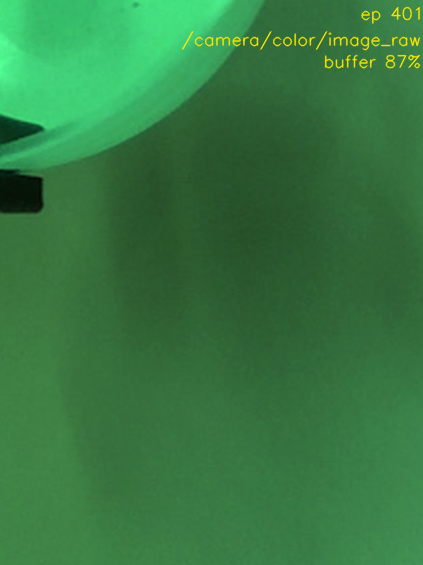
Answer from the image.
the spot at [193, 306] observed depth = 270 mm.
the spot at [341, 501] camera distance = 243 mm.
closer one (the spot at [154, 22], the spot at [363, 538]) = The spot at [154, 22].
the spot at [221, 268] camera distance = 266 mm.
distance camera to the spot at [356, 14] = 250 mm.
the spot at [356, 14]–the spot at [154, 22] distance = 103 mm.
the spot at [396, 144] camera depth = 241 mm.
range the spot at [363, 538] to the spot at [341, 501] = 13 mm.
